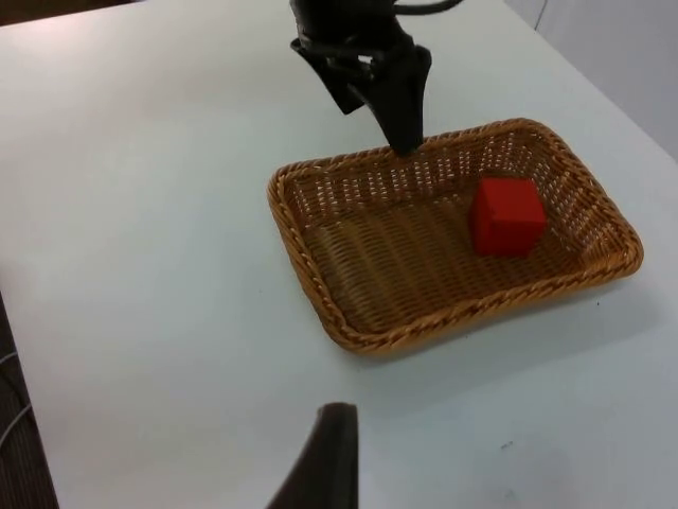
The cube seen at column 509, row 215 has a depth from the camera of 55.2 centimetres.
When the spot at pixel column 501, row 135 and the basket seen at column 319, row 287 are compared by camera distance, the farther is the spot at pixel column 501, row 135.
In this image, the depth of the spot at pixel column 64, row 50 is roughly 72.1 centimetres.
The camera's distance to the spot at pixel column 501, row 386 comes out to 53.3 centimetres.
